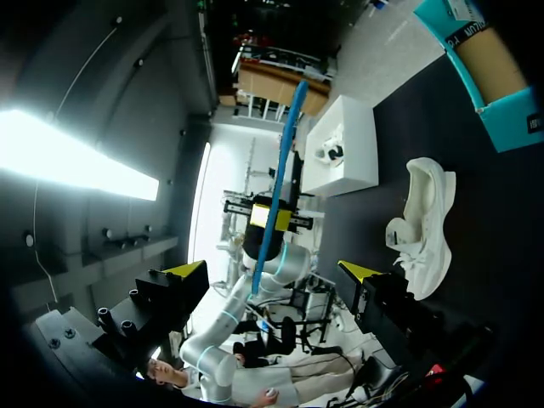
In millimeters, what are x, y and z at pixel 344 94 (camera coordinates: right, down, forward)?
(1089, -1584, 2224)

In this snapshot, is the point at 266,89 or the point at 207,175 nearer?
the point at 266,89

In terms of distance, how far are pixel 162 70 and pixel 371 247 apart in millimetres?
4191

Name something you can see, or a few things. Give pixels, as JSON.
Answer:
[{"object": "insole", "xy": [275, 196]}]

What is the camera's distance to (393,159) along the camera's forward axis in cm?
43.6

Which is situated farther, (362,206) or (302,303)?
(302,303)

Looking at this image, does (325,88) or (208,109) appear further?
(208,109)

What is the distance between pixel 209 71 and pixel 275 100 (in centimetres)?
185.9

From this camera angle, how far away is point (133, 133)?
2.331 metres

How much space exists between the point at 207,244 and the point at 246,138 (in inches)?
122.96

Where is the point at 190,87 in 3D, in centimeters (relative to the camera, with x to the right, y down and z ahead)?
(-199.1, -273.2, 345.0)

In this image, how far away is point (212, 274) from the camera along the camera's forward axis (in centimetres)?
448.2

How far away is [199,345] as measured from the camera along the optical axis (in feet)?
1.379

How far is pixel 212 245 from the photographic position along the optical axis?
14.946 feet

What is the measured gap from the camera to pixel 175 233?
4.470 meters

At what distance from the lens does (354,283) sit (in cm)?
8.1

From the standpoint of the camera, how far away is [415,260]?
24.3 centimetres

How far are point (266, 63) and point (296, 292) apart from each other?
3645 mm
